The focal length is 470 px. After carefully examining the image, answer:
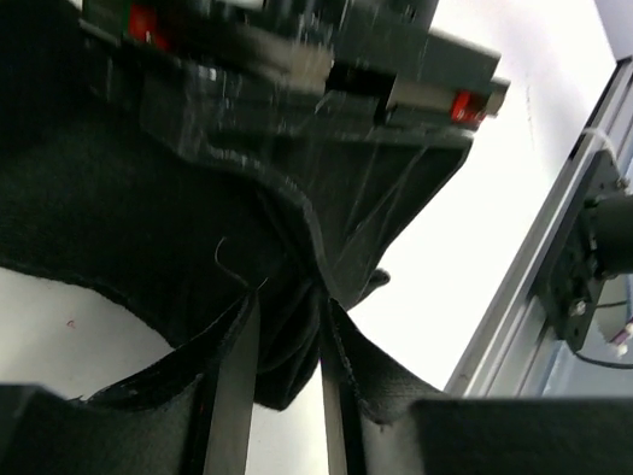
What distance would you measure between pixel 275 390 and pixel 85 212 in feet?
0.320

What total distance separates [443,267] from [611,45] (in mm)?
459

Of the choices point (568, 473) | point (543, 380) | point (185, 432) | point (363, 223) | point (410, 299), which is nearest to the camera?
point (568, 473)

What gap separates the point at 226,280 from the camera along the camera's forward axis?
177mm

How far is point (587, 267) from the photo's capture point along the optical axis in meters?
0.372

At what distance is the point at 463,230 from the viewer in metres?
0.293

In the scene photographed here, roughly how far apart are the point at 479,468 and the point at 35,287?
5.78 inches

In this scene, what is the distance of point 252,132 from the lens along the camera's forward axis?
92 millimetres

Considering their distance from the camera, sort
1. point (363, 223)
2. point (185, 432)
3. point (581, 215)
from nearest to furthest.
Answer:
point (185, 432), point (363, 223), point (581, 215)

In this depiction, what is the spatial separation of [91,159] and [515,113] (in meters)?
0.311

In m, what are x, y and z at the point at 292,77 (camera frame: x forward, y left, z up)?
(0.077, 0.004, 0.026)

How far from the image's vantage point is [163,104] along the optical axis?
0.087 meters

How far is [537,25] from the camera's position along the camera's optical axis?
403mm

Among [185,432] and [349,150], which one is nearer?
[185,432]

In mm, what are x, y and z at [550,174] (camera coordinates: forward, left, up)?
(384, -189, 51)

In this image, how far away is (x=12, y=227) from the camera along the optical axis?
137mm

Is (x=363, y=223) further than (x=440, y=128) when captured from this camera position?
Yes

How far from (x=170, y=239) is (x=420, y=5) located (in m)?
0.109

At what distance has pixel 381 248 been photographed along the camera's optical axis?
0.557 ft

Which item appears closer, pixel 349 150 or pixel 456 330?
pixel 349 150

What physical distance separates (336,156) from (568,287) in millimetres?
299

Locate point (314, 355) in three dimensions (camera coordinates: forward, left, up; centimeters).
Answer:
(19.7, 0.1, -4.9)

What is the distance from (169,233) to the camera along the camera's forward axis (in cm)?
16.6
